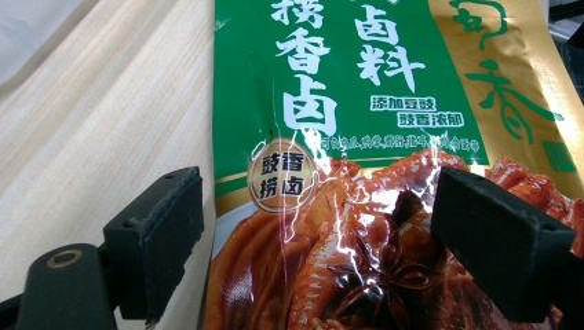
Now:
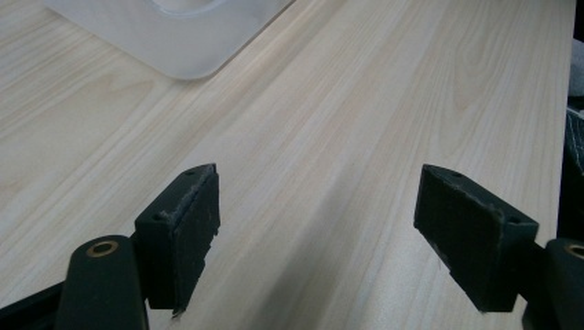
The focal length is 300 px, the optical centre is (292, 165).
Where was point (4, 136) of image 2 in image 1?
out of view
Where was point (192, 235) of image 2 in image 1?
on the gripper
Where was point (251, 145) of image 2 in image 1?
[87, 186]
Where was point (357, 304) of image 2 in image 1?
out of view
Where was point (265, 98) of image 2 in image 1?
[109, 104]
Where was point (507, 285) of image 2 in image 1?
on the gripper
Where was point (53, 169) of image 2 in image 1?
out of view
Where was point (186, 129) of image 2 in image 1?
out of view
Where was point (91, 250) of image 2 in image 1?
on the gripper
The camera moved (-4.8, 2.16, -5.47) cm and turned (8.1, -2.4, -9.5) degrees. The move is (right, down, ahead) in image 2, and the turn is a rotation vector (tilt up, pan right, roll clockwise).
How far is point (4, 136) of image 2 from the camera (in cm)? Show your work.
In image 1: out of view, so can't triangulate
Depth by eye ≈ 14.6 cm
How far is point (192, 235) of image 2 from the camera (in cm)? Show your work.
In image 1: it moves with the camera, so can't triangulate
Depth by eye ≈ 7.5 cm
